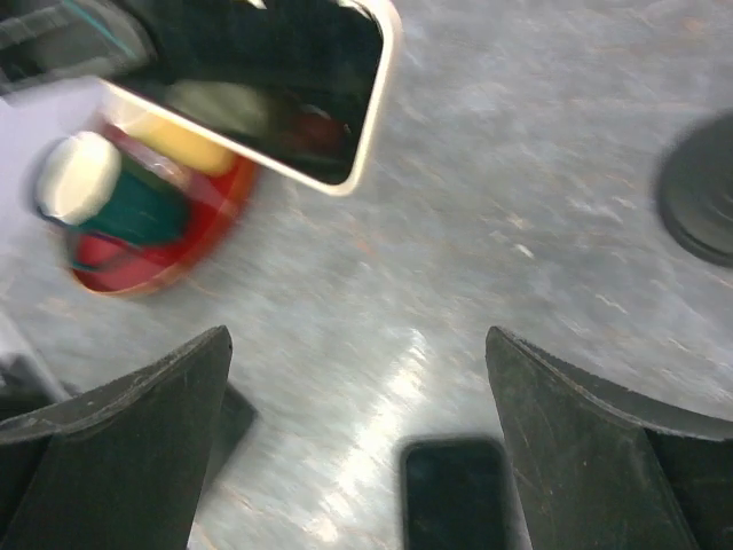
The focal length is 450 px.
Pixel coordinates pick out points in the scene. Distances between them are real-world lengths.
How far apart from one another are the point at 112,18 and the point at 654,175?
341 millimetres

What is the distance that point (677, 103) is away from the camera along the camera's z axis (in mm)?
327

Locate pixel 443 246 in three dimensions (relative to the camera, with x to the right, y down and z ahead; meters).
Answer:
(0.064, -0.024, 0.365)

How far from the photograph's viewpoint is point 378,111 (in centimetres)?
15.8

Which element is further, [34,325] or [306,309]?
[34,325]

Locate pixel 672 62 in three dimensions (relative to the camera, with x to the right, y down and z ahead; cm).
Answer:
(23.5, -16.3, 33.8)

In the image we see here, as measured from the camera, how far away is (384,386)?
0.349 metres

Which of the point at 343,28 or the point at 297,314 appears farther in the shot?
the point at 297,314

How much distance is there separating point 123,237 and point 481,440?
37.3 centimetres

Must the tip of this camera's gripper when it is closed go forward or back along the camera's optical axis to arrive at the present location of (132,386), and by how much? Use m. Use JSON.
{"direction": "back", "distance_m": 0.053}

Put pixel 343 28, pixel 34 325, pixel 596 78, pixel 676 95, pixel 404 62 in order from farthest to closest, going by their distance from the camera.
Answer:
pixel 34 325 → pixel 404 62 → pixel 596 78 → pixel 676 95 → pixel 343 28

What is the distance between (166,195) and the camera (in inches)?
17.40

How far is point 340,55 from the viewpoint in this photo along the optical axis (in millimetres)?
151

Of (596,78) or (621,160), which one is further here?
(596,78)

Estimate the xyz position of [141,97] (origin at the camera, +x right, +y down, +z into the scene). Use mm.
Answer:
(-101, -80, 200)

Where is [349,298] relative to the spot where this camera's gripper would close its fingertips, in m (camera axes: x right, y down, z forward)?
(-0.011, -0.001, 0.236)

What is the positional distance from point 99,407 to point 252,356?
32.8cm

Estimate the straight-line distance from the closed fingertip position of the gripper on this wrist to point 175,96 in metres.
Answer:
0.135

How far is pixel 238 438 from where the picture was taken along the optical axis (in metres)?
0.379

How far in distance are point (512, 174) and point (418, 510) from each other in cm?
26.2

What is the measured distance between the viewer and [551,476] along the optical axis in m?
0.098

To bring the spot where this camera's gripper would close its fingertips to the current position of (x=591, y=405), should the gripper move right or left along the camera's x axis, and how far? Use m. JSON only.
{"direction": "right", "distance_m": 0.045}

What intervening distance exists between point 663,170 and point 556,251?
0.290 feet

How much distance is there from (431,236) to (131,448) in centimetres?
31.1

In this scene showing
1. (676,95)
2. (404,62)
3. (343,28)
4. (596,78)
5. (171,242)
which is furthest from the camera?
(171,242)

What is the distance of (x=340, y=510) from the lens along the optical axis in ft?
1.094

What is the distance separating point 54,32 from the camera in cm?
19.0
